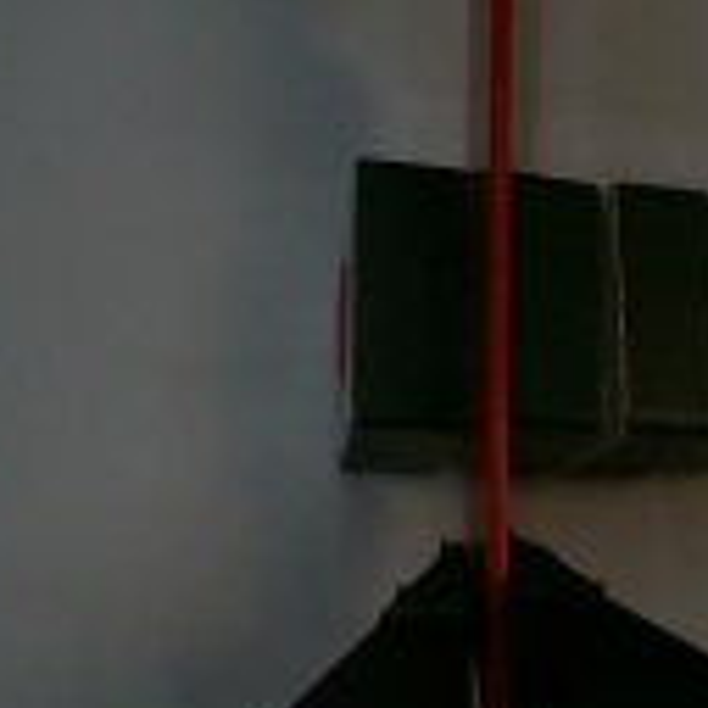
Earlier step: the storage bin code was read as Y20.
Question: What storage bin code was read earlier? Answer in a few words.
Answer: Y20

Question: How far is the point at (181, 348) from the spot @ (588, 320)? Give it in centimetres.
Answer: ~7.9 centimetres

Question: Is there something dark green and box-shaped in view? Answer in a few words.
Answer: Yes, there is.

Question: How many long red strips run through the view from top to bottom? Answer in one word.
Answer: One

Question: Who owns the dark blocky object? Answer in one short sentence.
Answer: I can't tell from the photo who owns it.

